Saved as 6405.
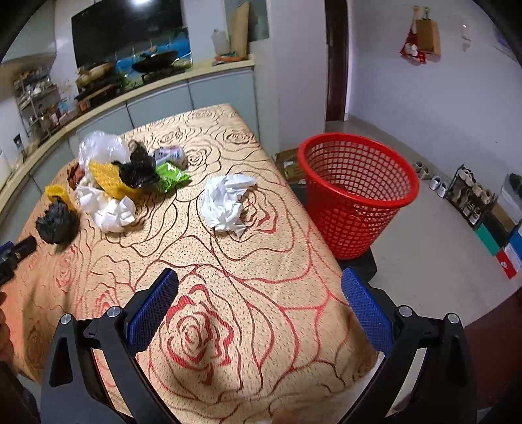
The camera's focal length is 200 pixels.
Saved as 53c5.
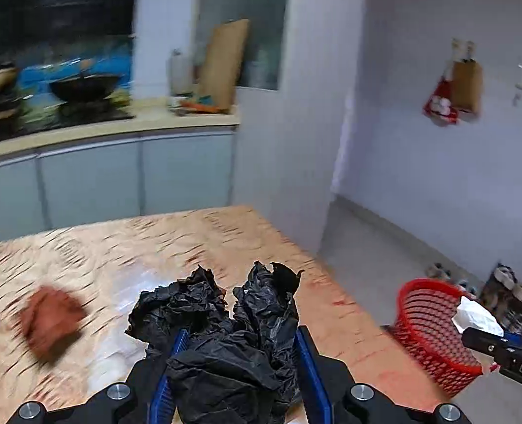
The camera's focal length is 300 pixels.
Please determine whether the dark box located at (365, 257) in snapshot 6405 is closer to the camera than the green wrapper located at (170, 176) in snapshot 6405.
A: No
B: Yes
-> A
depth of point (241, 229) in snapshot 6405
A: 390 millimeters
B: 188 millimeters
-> B
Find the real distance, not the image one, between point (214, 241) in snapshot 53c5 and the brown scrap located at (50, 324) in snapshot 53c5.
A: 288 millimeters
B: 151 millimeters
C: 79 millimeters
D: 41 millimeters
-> A
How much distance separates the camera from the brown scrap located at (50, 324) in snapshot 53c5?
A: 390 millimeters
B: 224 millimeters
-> B
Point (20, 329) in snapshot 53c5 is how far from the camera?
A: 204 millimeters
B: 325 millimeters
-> A
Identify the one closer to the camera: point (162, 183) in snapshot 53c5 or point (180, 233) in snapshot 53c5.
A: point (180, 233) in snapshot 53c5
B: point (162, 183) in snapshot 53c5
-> A
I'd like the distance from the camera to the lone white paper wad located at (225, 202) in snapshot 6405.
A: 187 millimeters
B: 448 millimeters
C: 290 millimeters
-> A
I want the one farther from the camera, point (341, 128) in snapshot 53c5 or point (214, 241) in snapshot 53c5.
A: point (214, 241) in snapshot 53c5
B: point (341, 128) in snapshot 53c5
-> B
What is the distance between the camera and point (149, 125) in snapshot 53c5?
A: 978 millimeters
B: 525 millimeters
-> A
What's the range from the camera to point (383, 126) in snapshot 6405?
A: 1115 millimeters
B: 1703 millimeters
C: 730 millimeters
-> B
